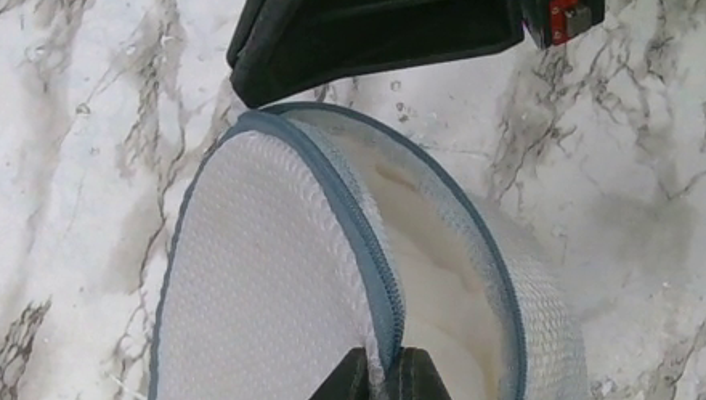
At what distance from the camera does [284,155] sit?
16.8 centimetres

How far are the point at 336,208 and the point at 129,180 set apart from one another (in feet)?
0.813

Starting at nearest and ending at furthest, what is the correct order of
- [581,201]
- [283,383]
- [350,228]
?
[350,228] → [283,383] → [581,201]

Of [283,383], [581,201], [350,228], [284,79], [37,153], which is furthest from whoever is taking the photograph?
[37,153]

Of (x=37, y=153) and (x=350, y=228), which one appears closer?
(x=350, y=228)

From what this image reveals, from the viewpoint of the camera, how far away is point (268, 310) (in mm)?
178

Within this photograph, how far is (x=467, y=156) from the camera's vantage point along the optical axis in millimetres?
358

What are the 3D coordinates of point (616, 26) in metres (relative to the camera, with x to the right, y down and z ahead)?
(0.142, -0.092, 0.372)

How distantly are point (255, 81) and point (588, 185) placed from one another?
0.210 meters

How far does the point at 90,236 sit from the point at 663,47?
31.4cm

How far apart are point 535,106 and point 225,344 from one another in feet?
0.748

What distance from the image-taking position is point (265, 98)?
0.670 ft

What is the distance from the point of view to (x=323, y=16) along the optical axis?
0.601 feet

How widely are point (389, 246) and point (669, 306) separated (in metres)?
0.236

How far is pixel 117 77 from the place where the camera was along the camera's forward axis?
1.284 feet

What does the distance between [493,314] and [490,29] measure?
7.7 centimetres

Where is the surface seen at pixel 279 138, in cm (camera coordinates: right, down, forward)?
(-1.7, -1.4, 17.1)

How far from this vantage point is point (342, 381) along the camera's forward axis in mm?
117

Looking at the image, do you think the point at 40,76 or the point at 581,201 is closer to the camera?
the point at 581,201

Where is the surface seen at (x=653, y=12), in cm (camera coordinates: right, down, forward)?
(16.2, -10.1, 37.3)

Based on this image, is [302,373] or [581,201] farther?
[581,201]

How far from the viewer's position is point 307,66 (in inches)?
7.80

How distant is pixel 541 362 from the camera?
17.9cm
